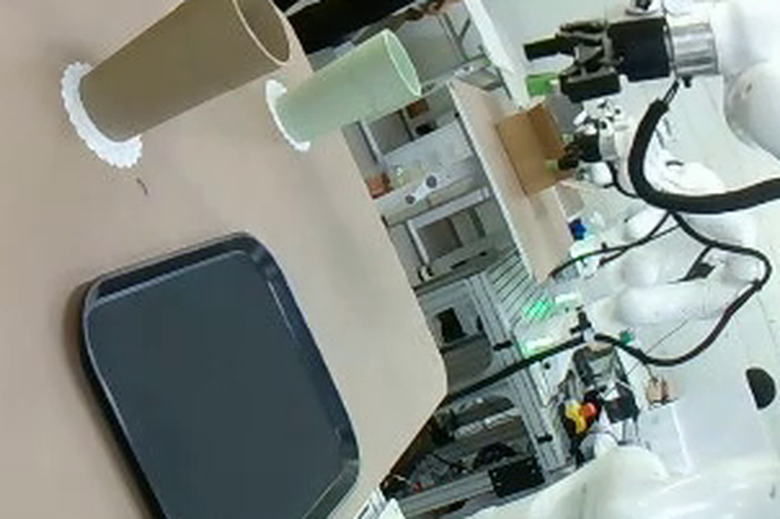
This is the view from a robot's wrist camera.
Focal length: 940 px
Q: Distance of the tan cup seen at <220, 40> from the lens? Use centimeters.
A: 64.6cm
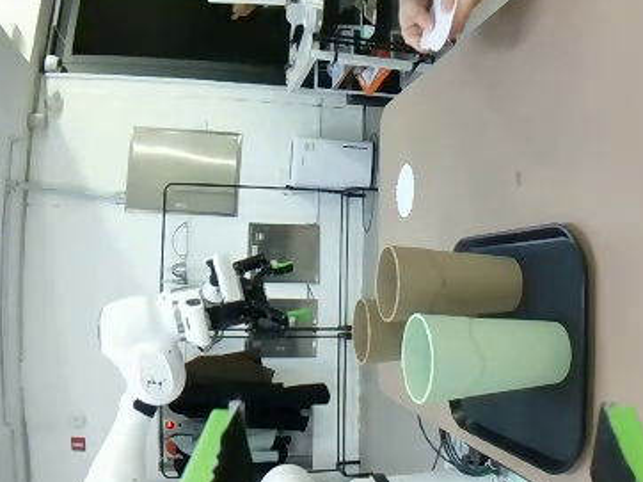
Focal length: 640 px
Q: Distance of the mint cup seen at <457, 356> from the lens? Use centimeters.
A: 58.2cm
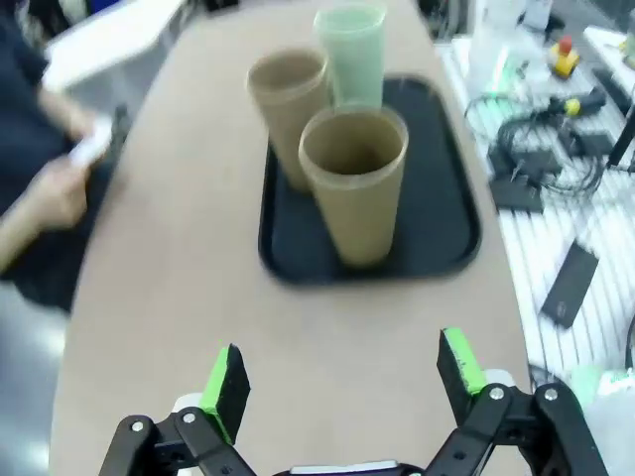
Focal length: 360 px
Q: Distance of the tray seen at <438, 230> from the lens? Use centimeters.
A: 40.6cm
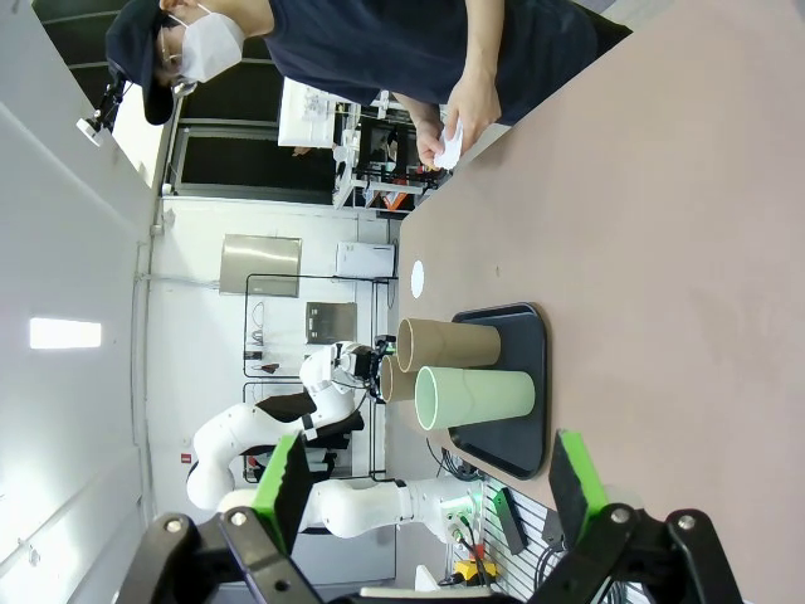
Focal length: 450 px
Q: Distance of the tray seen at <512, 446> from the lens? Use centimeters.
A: 68.4cm
